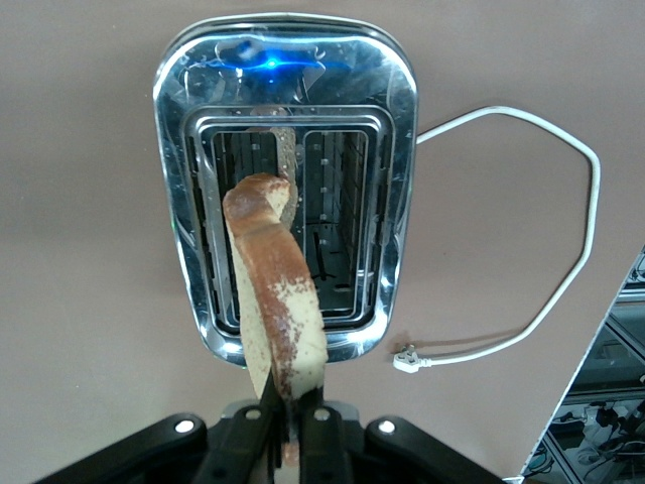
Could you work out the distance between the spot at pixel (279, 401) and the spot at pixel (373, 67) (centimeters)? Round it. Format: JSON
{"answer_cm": 17}
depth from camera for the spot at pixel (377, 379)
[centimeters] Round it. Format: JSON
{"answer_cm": 60}
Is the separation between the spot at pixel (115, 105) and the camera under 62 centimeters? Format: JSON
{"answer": true}
